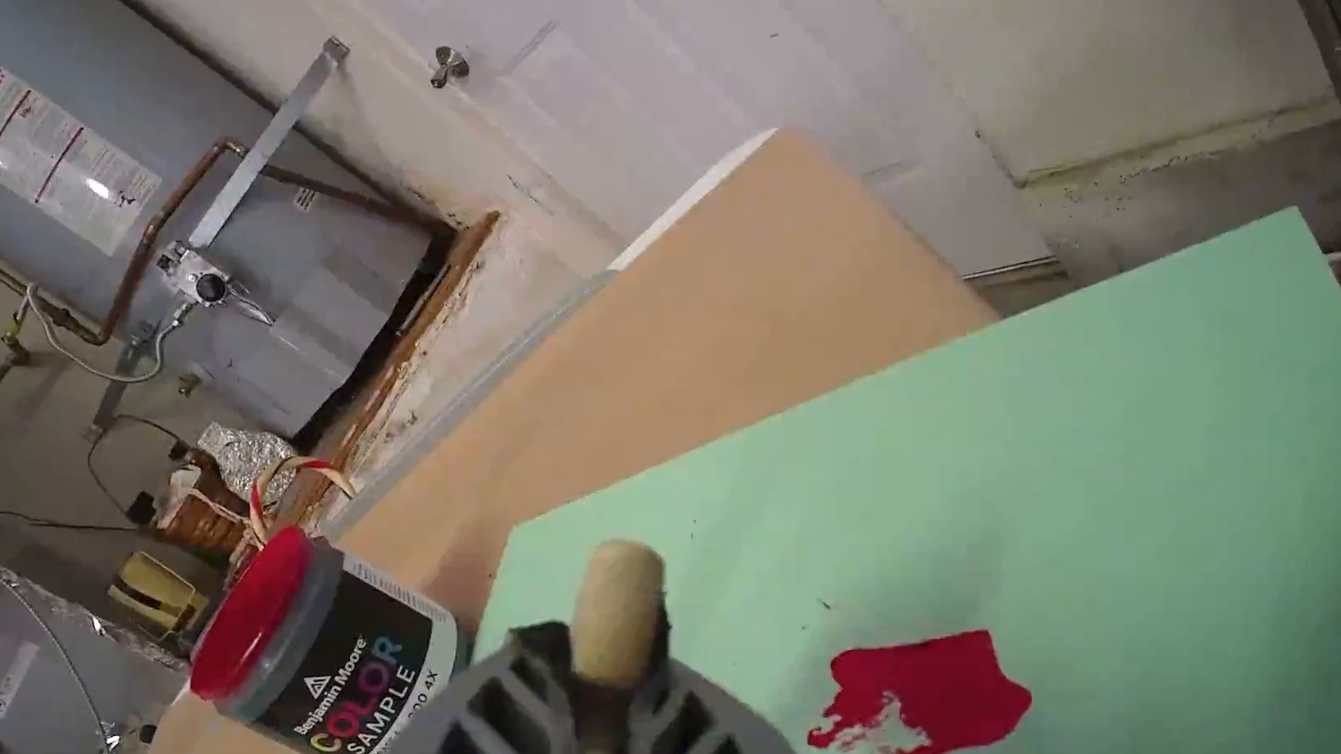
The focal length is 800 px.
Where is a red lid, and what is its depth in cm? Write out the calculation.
Pixel: (252, 614)
Edge pixels: (198, 695), (303, 533)
Apparent size = sqrt((303 - 198)**2 + (695 - 533)**2) = 193 px
Real size ~ 6.7 cm
Depth = focal length * real size / apparent size = 800 * 6.7 / 193 = 27.8 cm
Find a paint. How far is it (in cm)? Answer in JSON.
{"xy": [908, 704], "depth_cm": 15.3}
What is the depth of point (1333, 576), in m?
0.106
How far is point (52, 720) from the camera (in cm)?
140.3
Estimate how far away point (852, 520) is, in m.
0.194
